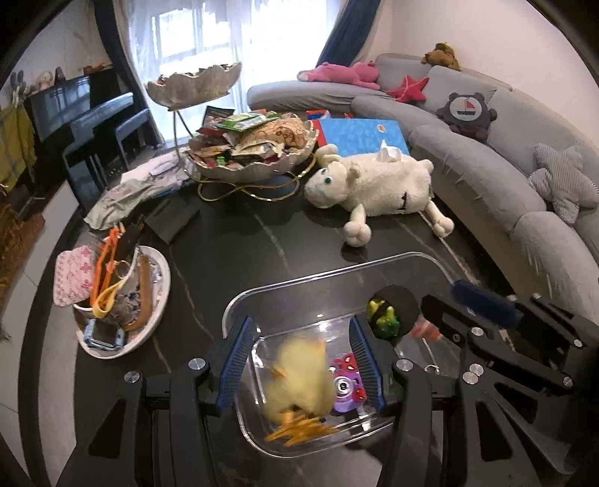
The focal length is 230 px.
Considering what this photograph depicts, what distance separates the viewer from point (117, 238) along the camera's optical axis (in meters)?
0.264

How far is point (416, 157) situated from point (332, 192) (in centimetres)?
90.6

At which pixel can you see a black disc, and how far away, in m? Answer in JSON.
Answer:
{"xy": [382, 318], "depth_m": 0.236}

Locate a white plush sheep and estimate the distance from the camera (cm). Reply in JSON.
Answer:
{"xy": [374, 184], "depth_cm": 37.3}

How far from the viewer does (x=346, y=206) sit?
412mm

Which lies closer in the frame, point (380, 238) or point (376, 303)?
point (376, 303)

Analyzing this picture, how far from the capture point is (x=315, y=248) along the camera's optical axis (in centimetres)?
37.0

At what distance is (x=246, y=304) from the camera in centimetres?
20.9

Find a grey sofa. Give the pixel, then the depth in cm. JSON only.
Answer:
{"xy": [487, 169], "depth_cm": 62.7}

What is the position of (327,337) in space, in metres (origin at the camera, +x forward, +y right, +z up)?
(0.274, 0.033, -0.094)

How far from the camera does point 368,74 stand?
1610 mm

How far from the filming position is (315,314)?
11.57 inches

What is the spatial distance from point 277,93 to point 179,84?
4.955ft

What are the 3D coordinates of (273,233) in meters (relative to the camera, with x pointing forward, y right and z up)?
(0.392, -0.045, 0.046)

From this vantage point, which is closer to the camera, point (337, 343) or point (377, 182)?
point (337, 343)

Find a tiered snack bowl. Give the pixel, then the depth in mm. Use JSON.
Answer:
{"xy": [255, 150], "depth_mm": 365}

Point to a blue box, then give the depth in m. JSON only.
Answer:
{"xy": [359, 131], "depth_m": 0.486}

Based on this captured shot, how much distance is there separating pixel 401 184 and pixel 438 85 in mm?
1605

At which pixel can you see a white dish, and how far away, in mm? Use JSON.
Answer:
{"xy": [159, 300], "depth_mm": 281}

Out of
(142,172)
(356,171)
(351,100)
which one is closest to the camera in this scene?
(356,171)

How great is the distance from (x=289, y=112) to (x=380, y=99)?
676 mm

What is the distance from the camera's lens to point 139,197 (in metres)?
0.344

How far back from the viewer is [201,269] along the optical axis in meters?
0.342
